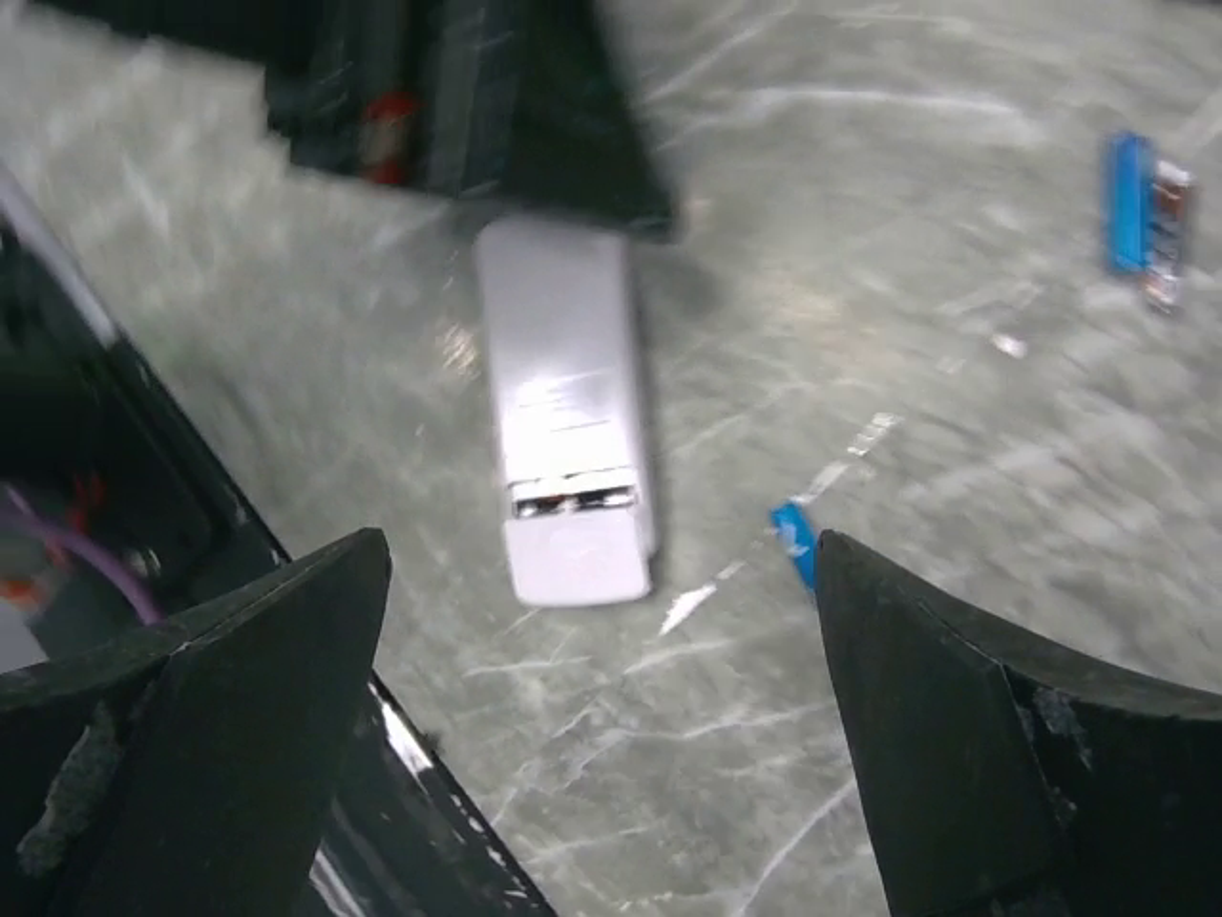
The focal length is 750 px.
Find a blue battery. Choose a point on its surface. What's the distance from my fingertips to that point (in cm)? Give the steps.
Where the fingertips would meet: pixel (597, 548), depth ≈ 14.9 cm
Blue battery: pixel (1131, 157), depth ≈ 23.0 cm
Forward = object depth − fingertip depth = 23.0 − 14.9 = 8.1 cm
Right of the fingertips ≈ 16.2 cm
Down from the fingertips ≈ -11.1 cm
Straight-line distance = √(forward² + right² + down²) = √(8.1² + 16.2² + (-11.1)²) = 21.2 cm
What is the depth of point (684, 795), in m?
0.27
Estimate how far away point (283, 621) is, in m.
0.10
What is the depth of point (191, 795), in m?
0.08
